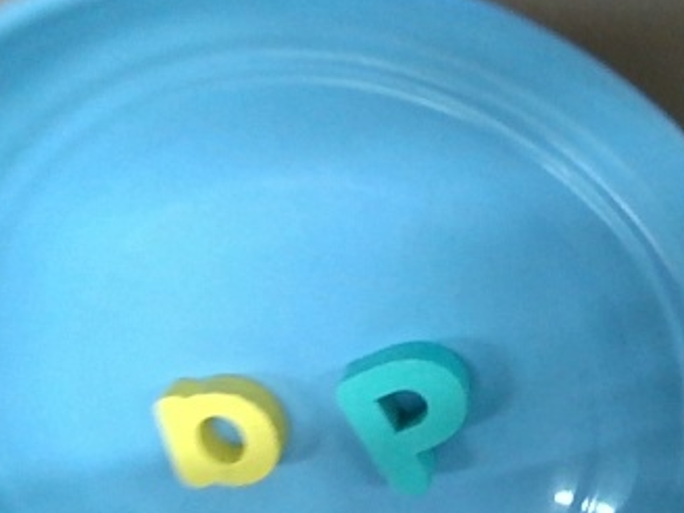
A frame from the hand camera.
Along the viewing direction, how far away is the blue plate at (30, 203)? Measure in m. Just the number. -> 0.163
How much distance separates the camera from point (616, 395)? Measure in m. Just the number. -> 0.154
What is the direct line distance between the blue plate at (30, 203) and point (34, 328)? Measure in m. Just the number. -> 0.028
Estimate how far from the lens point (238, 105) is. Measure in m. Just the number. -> 0.148
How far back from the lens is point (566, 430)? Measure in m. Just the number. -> 0.160
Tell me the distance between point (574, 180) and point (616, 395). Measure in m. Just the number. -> 0.046
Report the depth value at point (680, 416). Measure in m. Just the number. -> 0.149
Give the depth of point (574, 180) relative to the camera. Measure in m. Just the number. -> 0.137
